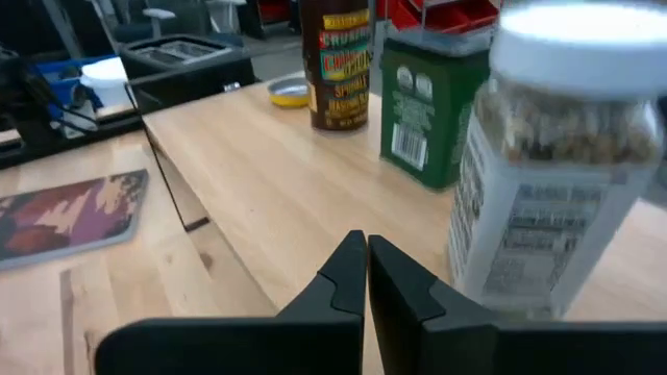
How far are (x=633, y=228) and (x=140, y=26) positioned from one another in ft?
10.49

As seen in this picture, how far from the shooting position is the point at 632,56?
2.88 inches

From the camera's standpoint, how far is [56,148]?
1.919 feet

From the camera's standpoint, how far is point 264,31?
167.31 inches

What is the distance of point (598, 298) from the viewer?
0.459 ft

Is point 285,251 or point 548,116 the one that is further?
point 285,251

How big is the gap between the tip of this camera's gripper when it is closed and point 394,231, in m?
0.07

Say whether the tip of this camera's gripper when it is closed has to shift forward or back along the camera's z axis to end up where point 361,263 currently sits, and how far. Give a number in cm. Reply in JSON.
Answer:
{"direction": "back", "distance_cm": 2.8}

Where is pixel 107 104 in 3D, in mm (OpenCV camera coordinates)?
(-1012, -380, 1484)

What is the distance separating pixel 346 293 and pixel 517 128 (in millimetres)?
64

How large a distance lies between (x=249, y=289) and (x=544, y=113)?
1.008 feet

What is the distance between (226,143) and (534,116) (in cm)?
23.1

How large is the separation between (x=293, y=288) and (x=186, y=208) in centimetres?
34.0

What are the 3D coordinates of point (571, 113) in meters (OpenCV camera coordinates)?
(0.060, -0.020, 0.085)

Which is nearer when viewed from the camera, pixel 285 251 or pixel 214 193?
pixel 285 251

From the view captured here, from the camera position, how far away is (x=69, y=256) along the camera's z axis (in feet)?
1.25

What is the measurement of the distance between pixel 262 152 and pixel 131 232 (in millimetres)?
254

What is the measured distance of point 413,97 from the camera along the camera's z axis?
19.1 centimetres

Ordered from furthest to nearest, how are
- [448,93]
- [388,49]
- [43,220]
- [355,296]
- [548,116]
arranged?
1. [43,220]
2. [388,49]
3. [448,93]
4. [548,116]
5. [355,296]

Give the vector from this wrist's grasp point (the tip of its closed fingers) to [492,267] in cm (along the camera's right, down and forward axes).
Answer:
(4.2, 0.7, 0.4)

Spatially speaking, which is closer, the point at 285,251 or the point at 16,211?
the point at 285,251

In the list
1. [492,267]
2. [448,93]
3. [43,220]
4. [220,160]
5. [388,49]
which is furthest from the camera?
[43,220]

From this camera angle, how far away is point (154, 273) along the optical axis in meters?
0.36

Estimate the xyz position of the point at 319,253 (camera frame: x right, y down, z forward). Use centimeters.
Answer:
(-0.8, 3.2, 17.0)

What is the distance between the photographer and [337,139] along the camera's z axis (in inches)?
10.48

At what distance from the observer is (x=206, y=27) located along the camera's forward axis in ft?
8.95

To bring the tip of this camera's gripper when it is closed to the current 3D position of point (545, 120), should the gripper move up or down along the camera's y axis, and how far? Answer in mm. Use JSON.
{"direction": "up", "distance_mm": 37}
